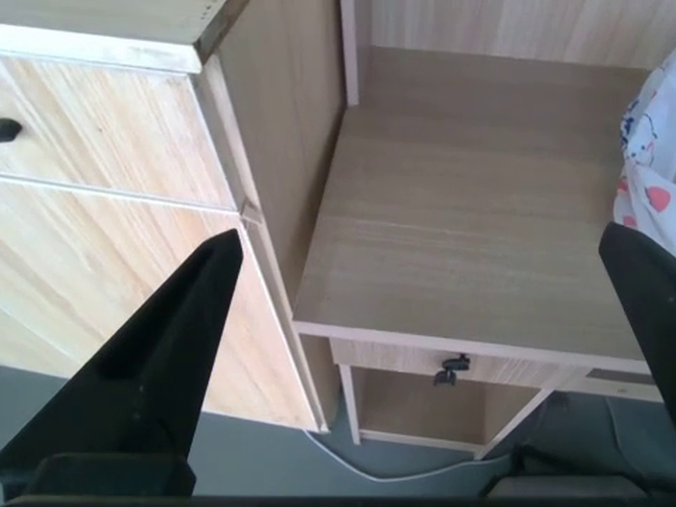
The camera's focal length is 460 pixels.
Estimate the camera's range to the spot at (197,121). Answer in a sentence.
From where the picture was taken, the spot at (197,121) is about 32.0 cm away.
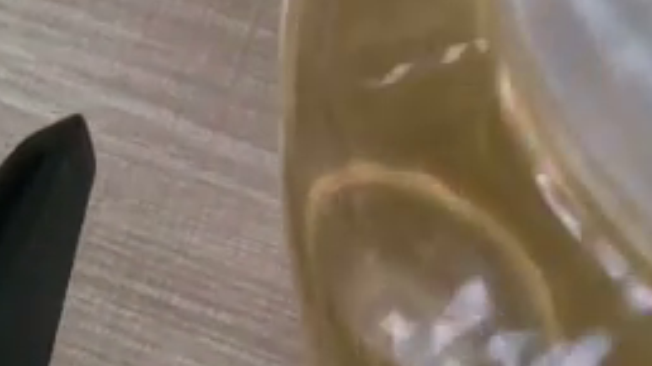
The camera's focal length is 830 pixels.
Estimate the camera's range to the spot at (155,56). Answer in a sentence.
From where the picture was taken, the spot at (155,56) is about 20.7 cm away.
